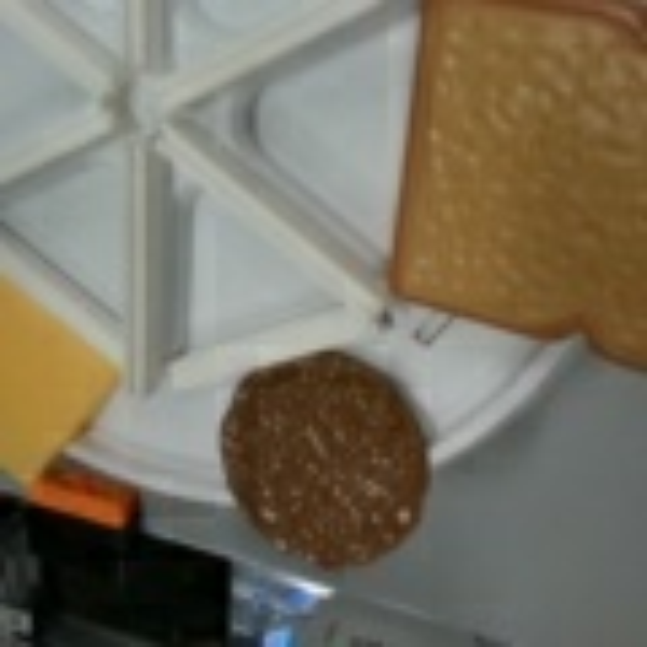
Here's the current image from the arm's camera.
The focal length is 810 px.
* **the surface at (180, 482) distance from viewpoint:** 288 mm
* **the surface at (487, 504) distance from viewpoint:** 362 mm
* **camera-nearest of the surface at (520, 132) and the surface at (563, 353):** the surface at (520, 132)
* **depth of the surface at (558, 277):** 202 mm
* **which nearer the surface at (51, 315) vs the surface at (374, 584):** the surface at (51, 315)
